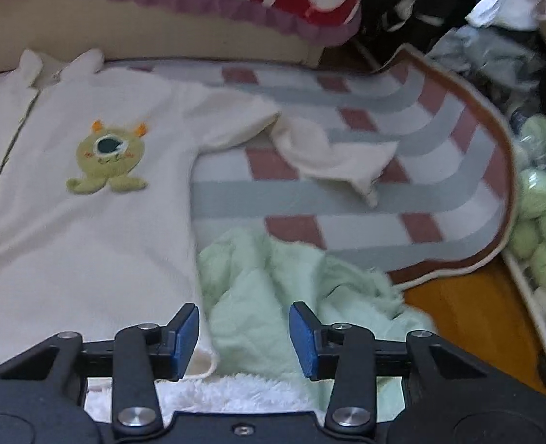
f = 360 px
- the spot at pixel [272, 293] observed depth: 28.4 centimetres.
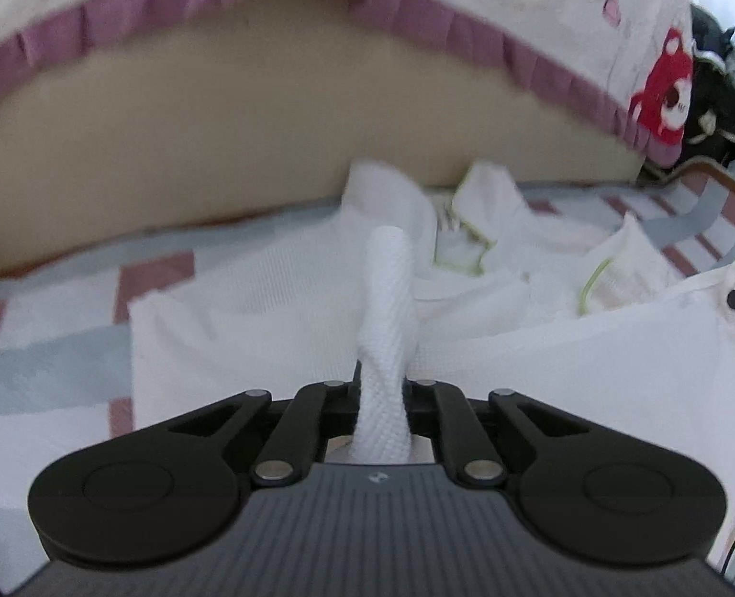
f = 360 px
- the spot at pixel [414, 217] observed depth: 30.8 centimetres.
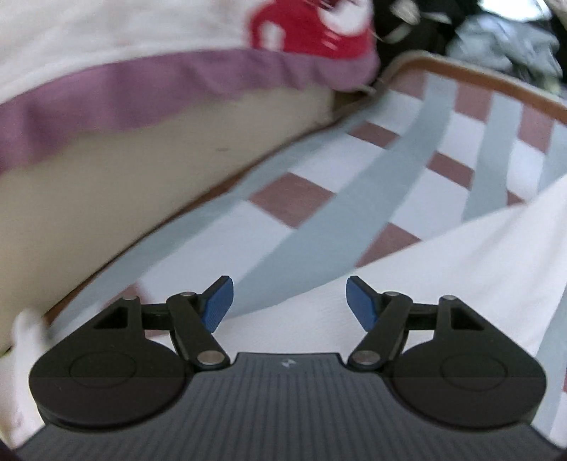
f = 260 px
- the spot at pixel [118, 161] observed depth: 18.2 centimetres.
